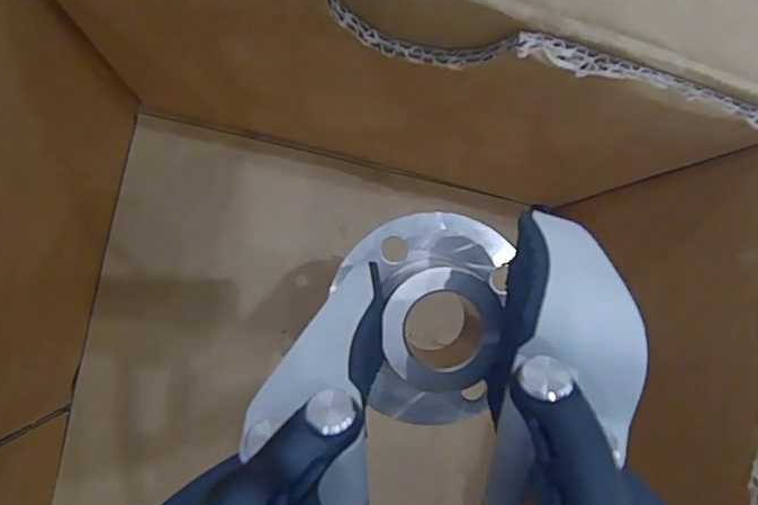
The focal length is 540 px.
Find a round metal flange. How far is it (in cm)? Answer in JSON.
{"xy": [426, 253], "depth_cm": 13.2}
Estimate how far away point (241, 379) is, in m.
0.26
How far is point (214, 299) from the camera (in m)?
0.26
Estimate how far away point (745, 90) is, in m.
0.14
